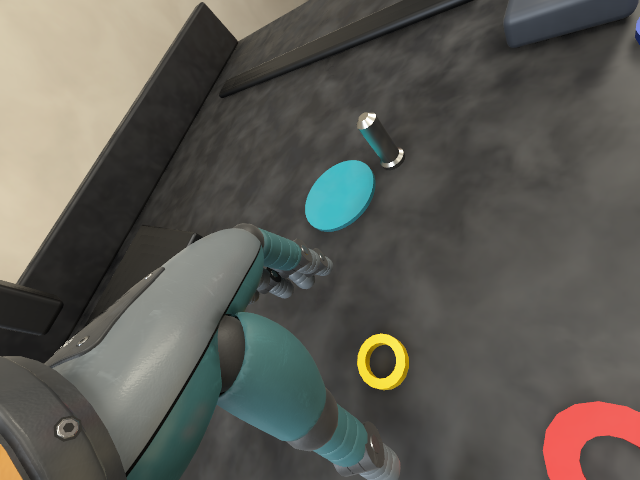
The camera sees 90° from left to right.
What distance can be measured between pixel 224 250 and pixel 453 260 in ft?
0.640

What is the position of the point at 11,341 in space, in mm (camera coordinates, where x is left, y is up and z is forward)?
(560, -184, 586)

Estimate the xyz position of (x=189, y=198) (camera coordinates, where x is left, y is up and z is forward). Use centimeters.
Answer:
(24.5, 7.8, 60.6)

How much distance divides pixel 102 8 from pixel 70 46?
0.276 metres

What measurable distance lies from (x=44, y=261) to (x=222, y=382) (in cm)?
71.6

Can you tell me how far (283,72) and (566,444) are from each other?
0.621 metres

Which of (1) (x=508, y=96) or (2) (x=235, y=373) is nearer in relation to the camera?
(2) (x=235, y=373)

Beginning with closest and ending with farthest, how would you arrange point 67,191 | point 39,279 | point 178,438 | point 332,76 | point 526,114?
point 178,438
point 526,114
point 332,76
point 39,279
point 67,191

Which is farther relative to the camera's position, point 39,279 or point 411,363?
point 39,279

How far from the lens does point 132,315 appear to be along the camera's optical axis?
0.273 ft

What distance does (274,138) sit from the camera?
1.683ft

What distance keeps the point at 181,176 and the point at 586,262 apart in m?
0.680

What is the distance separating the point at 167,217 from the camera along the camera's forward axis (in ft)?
2.061

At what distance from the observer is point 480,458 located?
0.190 meters

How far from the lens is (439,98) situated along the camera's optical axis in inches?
13.31

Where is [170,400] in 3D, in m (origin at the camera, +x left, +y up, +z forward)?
(0.033, -0.035, 0.070)

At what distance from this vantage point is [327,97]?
47.2 centimetres

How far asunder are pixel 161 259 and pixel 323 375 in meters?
0.349

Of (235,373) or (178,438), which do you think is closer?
(178,438)

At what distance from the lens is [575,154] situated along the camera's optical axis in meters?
0.233

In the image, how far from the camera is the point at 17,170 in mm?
1483

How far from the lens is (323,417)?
4.39 inches

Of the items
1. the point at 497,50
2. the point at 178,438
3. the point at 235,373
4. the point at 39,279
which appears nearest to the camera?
the point at 178,438
